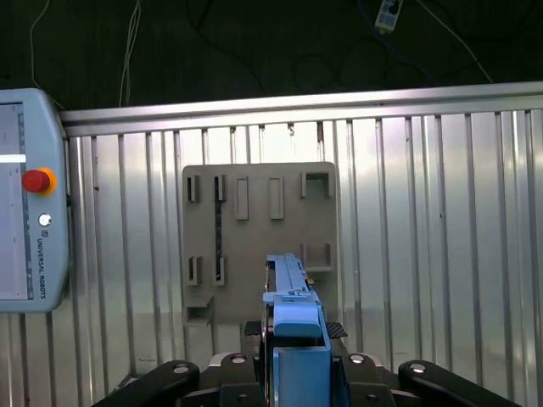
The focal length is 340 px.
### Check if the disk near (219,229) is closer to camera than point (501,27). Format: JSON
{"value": true}

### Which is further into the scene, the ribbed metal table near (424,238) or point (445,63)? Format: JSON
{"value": "point (445,63)"}

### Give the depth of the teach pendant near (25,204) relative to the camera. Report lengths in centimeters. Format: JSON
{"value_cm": 44.3}

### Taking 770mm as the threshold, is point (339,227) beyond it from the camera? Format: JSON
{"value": false}

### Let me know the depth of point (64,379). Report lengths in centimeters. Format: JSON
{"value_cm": 48.0}

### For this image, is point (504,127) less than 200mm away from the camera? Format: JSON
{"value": false}

